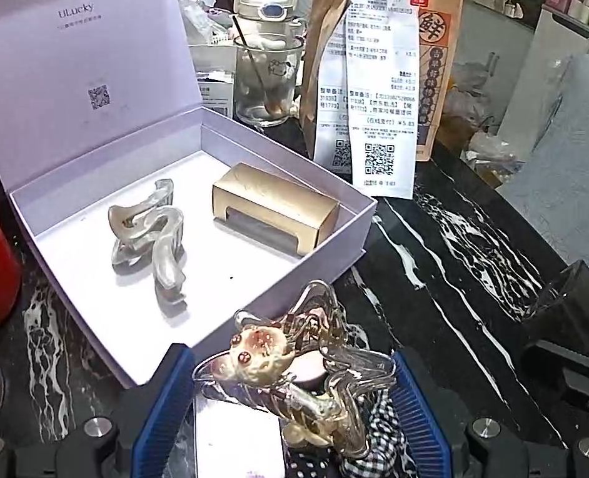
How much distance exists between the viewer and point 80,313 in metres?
0.19

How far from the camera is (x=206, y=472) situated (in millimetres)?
176

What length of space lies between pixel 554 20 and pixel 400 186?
5.256ft

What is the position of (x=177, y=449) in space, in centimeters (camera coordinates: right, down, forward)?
(-7.0, 12.6, 19.7)

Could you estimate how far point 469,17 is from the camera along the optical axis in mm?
1893

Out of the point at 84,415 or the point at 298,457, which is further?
the point at 84,415

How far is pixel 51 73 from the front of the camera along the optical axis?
10.20 inches

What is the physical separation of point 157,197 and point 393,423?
0.24 meters

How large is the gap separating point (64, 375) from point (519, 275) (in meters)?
0.41

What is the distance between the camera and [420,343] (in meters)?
0.27

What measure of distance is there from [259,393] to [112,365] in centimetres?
15.5

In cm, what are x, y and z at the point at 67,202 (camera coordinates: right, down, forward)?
(-20.9, -3.6, 30.9)

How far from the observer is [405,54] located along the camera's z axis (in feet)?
1.15

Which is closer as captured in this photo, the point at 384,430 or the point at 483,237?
the point at 384,430

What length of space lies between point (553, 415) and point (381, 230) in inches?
9.18

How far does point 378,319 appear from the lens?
0.29 metres

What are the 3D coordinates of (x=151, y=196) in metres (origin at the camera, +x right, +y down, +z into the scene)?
(-0.118, -0.036, 0.302)

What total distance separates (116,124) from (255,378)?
0.31m

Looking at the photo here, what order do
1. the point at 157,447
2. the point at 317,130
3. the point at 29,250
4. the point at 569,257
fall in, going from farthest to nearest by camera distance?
the point at 569,257 > the point at 317,130 > the point at 29,250 > the point at 157,447

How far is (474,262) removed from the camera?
13.62 inches

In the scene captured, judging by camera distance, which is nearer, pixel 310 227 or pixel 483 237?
pixel 310 227

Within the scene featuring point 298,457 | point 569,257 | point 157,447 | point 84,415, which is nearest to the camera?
point 157,447

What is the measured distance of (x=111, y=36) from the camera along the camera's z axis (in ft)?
0.95
